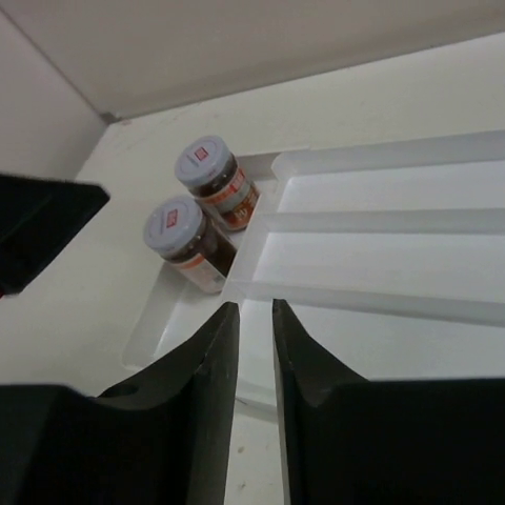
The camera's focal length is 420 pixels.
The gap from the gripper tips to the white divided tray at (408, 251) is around 25cm.
